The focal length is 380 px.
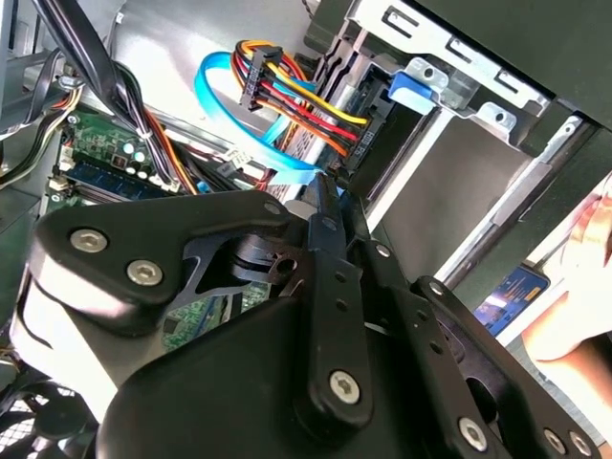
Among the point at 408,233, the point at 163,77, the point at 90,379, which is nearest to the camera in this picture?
the point at 90,379

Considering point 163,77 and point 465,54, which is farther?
point 163,77

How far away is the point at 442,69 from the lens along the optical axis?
5.56 inches

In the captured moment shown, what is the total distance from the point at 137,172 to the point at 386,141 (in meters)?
0.215

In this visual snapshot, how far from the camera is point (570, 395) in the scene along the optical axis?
0.563m

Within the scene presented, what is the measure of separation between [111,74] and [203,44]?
0.367ft

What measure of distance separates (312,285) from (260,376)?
0.084 ft

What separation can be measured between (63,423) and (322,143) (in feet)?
1.053

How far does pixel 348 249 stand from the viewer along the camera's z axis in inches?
4.98

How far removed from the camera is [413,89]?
0.457ft

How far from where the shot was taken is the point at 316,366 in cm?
6.4

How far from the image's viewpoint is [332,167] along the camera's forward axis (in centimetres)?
16.7

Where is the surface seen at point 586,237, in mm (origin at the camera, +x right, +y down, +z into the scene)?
(266, 10, 353)

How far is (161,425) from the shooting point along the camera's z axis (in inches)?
2.09

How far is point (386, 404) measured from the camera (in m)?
0.072

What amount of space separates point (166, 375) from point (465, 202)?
188 millimetres

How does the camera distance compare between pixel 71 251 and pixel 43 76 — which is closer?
pixel 71 251

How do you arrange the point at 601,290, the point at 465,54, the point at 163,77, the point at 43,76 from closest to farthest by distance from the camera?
the point at 465,54 < the point at 43,76 < the point at 163,77 < the point at 601,290

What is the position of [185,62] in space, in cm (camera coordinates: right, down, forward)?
(-8.9, -12.2, 27.8)

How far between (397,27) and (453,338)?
3.85 inches

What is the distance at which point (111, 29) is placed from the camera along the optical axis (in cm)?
25.3

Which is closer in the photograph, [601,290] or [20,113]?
[20,113]

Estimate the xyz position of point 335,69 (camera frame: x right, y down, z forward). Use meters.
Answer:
(0.016, -0.082, 0.197)
